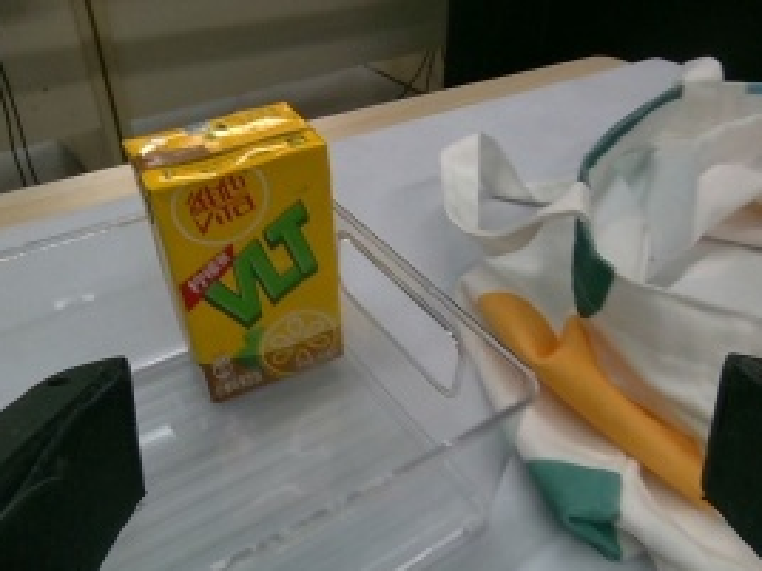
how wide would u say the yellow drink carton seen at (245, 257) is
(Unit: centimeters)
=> 6.3 centimeters.
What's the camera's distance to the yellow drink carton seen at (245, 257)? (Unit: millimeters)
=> 230 millimeters.
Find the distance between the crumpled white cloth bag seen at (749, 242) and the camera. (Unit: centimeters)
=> 38.0 centimeters.
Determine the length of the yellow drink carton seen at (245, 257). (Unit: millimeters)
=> 111 millimeters.
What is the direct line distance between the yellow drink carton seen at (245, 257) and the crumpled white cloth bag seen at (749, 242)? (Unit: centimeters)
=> 32.4 centimeters.
